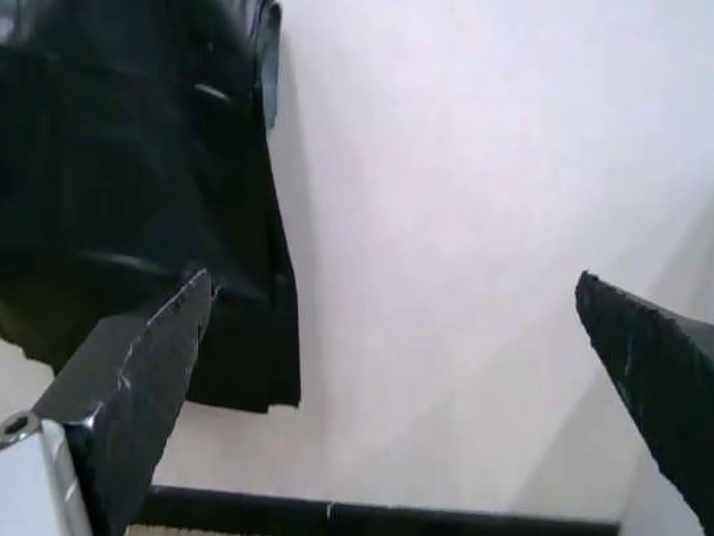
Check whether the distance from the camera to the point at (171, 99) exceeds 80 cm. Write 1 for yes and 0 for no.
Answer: 0
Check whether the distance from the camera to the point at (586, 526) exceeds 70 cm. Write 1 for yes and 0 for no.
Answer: 0
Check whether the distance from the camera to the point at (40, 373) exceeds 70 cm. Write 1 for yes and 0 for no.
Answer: 0
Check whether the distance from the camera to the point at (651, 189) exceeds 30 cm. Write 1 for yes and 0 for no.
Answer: 1
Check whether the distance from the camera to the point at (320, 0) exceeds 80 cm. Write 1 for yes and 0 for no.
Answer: 0
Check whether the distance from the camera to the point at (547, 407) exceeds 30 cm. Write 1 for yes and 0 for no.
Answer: 1
